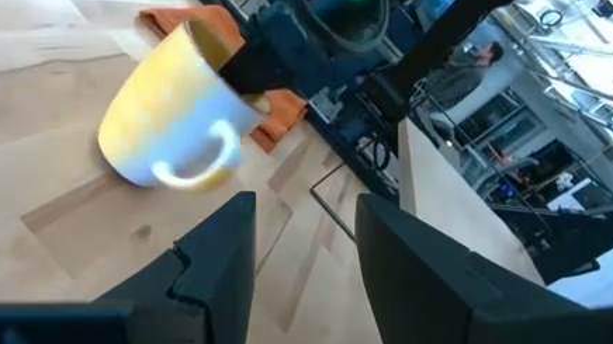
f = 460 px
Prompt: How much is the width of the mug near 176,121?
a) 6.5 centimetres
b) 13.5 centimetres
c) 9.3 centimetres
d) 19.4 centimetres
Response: c)

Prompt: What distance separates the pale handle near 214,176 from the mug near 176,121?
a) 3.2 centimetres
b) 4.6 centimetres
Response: b)

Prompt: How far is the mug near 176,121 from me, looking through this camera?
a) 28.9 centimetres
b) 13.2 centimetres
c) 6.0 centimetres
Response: a)

